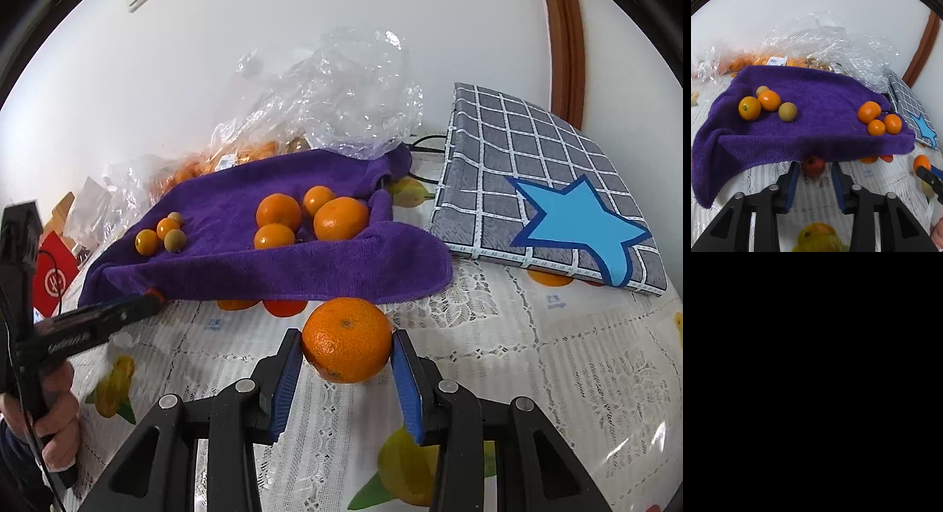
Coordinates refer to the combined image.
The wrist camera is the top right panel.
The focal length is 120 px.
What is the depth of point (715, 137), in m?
0.082
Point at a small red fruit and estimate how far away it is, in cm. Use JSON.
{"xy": [814, 166], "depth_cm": 11.7}
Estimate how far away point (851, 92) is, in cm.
28.6
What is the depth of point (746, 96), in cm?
16.5
